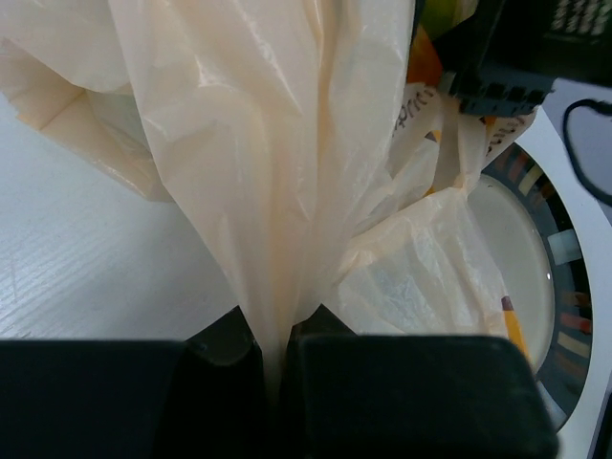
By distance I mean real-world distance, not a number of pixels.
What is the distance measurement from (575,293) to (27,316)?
37.4 centimetres

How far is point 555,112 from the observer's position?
410mm

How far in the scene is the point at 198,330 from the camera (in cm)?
17.4

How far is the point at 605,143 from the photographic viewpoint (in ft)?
1.39

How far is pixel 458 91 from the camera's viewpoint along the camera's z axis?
0.14 metres

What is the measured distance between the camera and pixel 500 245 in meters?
0.29

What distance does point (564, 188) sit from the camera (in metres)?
0.38

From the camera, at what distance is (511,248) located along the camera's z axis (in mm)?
295

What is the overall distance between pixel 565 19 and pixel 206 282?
174mm

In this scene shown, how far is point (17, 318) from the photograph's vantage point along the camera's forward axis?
142 millimetres

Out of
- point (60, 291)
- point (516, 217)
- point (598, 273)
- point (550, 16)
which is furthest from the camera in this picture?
point (598, 273)

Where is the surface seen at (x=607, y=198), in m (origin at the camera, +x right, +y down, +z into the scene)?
(0.356, -0.043, 0.429)

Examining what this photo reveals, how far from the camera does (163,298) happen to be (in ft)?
0.56

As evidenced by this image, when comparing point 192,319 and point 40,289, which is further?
point 192,319

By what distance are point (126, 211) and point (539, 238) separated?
0.32 m

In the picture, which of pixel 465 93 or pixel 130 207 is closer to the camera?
pixel 465 93

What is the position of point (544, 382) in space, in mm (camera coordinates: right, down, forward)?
(178, 108, 270)

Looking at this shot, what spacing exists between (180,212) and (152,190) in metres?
0.02

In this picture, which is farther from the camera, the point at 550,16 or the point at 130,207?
the point at 130,207

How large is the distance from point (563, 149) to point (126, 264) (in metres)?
0.44

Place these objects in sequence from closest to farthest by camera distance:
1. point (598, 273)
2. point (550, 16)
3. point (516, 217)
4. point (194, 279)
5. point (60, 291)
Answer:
point (550, 16)
point (60, 291)
point (194, 279)
point (516, 217)
point (598, 273)

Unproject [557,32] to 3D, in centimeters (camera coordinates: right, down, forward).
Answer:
(8.9, -7.0, 12.8)
